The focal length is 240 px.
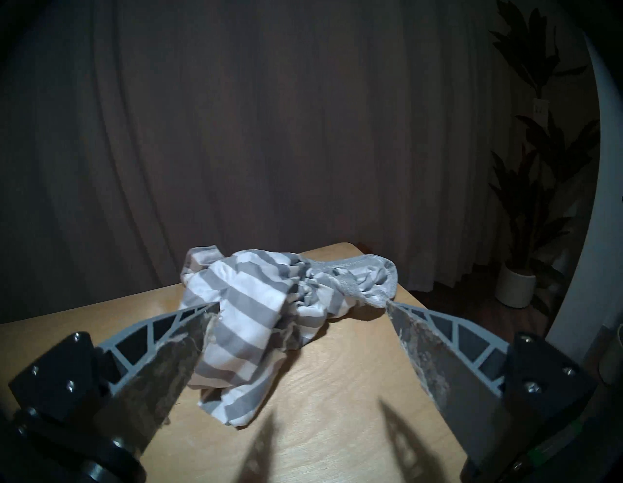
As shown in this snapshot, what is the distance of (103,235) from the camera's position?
731 mm

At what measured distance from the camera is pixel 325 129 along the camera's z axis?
35.84 inches

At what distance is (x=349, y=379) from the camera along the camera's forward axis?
0.682 ft

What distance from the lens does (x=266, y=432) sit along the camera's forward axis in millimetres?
170

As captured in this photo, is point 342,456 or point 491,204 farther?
point 491,204

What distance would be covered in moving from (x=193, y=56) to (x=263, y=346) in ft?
2.935

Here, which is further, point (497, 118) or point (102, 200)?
point (497, 118)

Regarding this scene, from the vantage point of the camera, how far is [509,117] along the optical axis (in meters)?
1.148

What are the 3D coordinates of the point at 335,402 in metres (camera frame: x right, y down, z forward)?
(0.024, 0.138, 0.190)

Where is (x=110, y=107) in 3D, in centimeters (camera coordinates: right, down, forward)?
(-61.4, -41.2, 60.8)

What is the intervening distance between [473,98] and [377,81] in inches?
20.75

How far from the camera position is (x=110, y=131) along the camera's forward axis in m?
0.631

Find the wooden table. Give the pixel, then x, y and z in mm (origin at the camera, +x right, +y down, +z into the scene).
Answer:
(336,405), at (24, 140, 187)

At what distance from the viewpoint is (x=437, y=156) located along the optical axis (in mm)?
1036

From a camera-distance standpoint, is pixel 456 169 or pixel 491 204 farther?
pixel 491 204

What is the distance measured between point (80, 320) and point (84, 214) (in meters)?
0.582

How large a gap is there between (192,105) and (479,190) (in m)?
1.441

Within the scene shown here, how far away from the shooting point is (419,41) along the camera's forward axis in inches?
32.74
